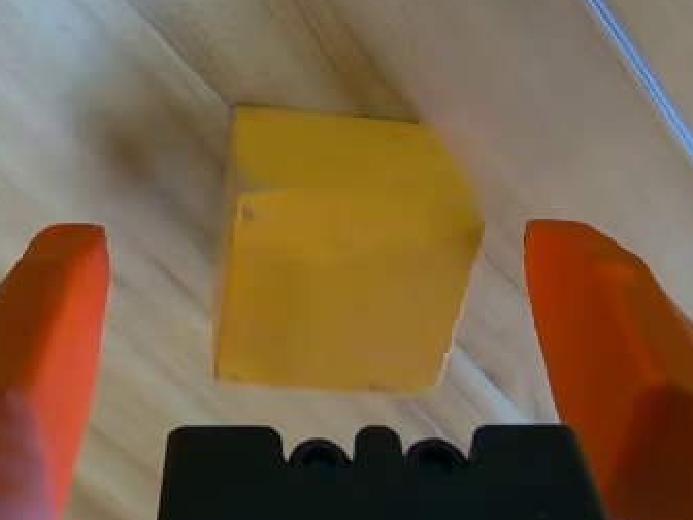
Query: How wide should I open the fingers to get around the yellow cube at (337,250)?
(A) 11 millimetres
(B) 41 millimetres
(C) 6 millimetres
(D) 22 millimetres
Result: (B) 41 millimetres
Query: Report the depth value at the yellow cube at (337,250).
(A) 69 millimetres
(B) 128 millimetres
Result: (B) 128 millimetres
